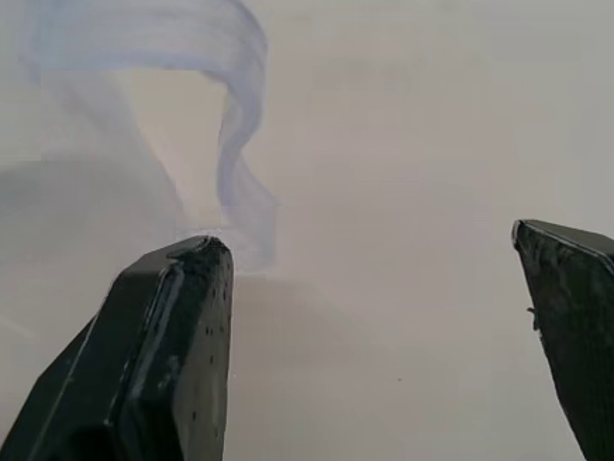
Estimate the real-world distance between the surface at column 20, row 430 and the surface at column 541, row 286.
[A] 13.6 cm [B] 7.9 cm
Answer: [B]
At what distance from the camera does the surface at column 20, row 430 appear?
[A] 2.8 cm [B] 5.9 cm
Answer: [B]
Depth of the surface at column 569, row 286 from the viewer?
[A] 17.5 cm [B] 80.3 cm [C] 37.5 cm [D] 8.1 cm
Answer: [D]
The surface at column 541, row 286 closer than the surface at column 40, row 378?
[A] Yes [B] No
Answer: [B]
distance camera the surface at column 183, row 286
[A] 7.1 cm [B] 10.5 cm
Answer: [A]
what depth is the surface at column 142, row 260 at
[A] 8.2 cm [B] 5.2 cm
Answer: [A]
